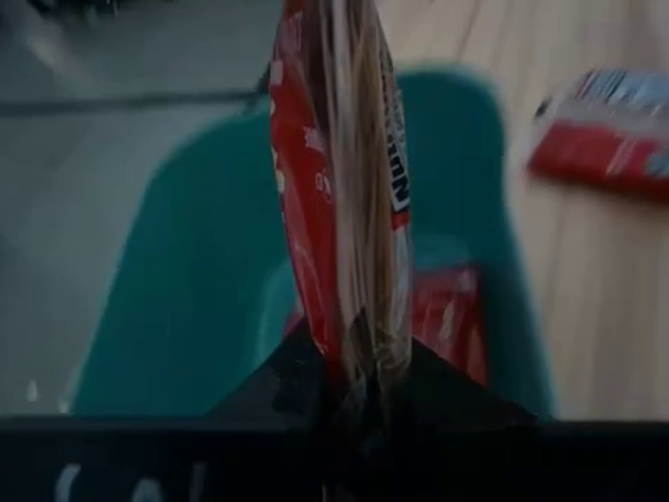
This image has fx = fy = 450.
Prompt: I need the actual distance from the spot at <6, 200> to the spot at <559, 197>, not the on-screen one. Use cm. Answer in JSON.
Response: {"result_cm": 267.8}

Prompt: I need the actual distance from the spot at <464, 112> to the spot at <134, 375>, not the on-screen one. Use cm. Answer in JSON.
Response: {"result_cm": 19.7}

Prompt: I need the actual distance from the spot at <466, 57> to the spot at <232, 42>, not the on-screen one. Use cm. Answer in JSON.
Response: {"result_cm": 239.8}

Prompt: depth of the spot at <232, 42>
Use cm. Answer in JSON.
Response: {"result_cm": 247.1}

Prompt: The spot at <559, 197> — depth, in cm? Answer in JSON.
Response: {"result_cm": 29.2}

